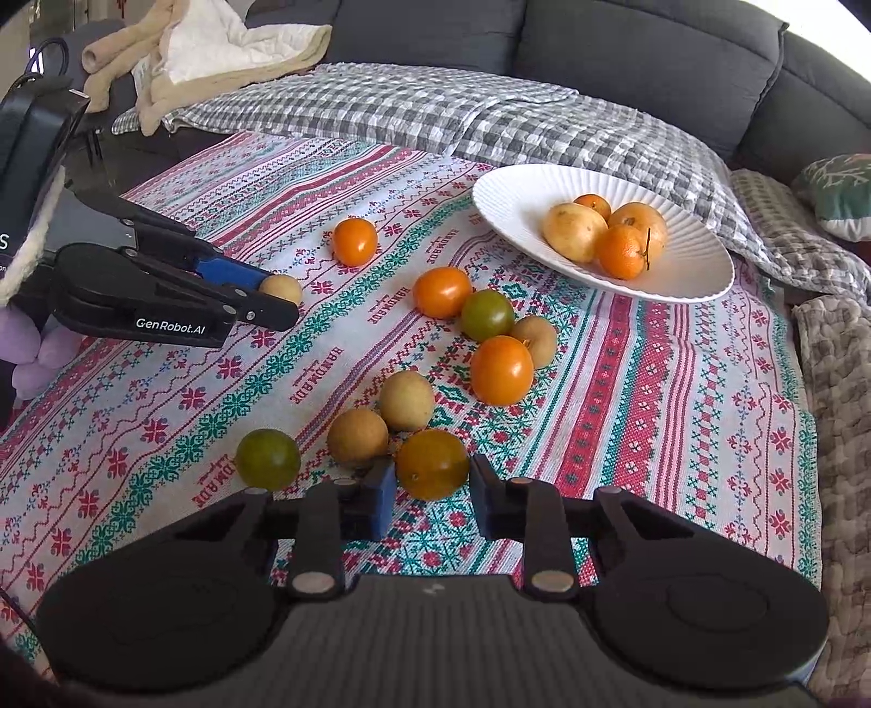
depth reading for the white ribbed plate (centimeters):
25.6
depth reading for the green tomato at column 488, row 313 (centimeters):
21.9
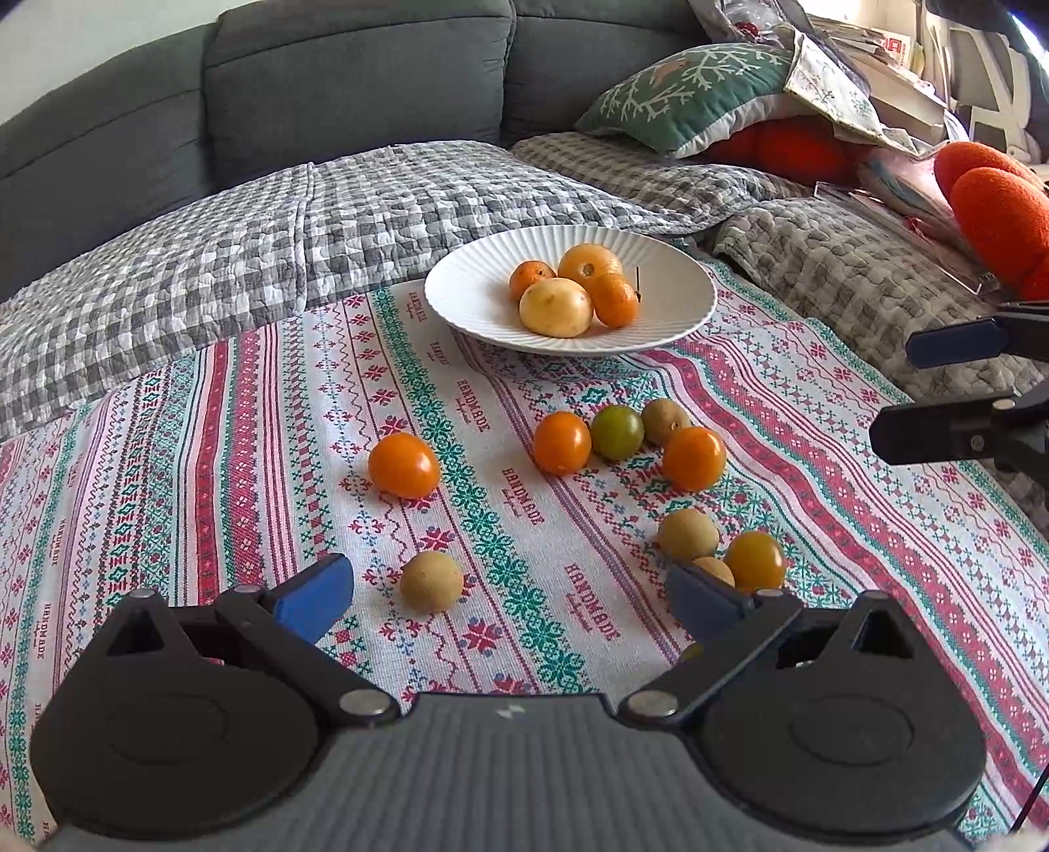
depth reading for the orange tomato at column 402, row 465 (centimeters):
23.9
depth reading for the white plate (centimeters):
36.0
